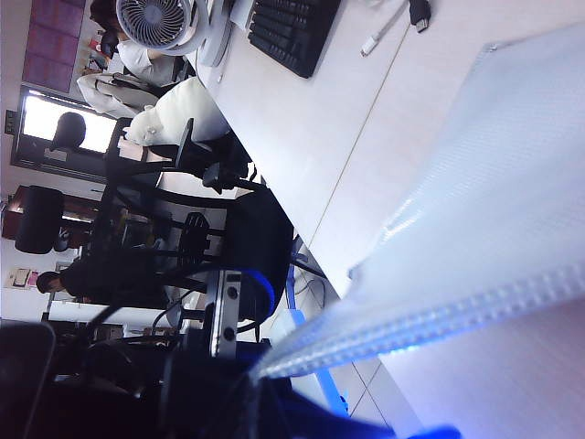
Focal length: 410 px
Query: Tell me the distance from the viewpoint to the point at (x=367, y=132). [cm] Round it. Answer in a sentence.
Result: The point at (x=367, y=132) is at a depth of 49 cm.
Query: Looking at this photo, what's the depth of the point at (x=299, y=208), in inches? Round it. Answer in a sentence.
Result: The z-distance from the camera to the point at (x=299, y=208) is 24 in.
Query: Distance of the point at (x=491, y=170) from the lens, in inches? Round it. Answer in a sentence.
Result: The distance between the lens and the point at (x=491, y=170) is 13 in.
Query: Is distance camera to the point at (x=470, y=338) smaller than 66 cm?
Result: yes
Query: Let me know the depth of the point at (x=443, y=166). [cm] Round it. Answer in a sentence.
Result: From where the picture was taken, the point at (x=443, y=166) is about 37 cm away.
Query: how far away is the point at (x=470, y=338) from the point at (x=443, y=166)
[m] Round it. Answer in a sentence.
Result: Taking depth into account, the point at (x=443, y=166) and the point at (x=470, y=338) are 0.15 m apart.
